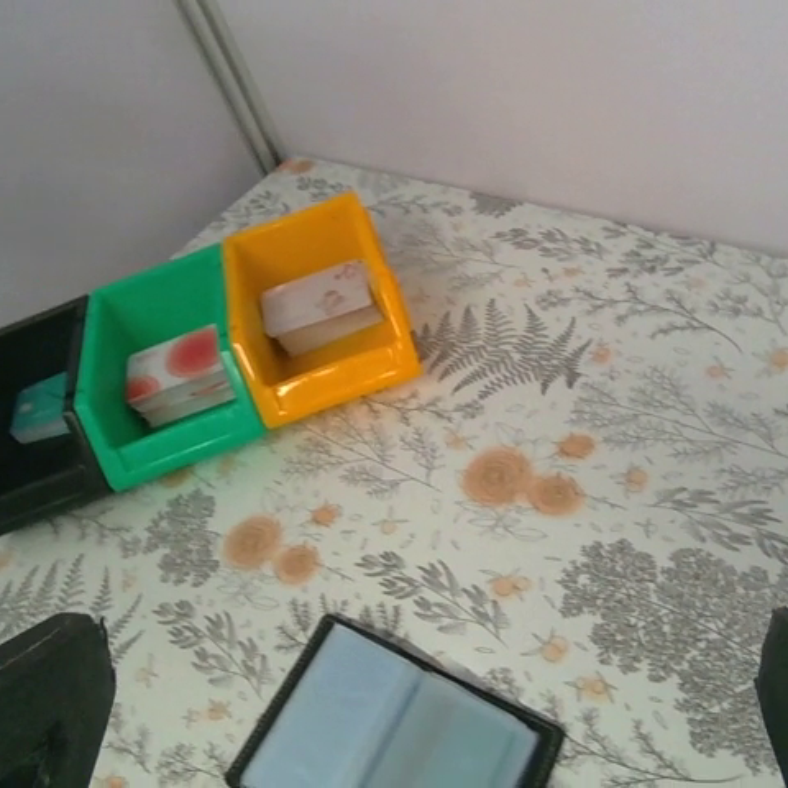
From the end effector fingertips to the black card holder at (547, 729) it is 29.6 cm.
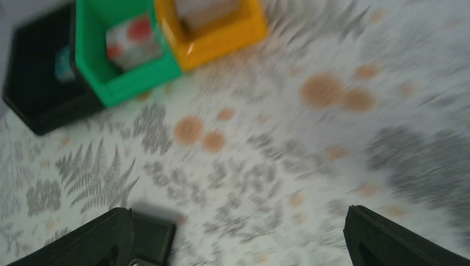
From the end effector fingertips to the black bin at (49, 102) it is 42.0 cm.
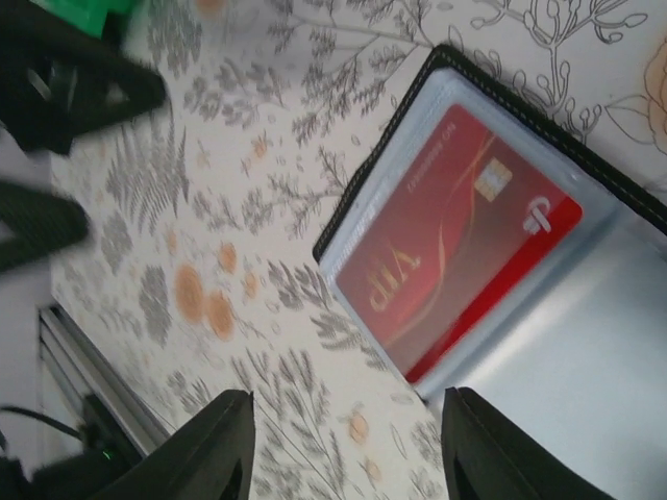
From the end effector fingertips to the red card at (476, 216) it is 7.5 cm.
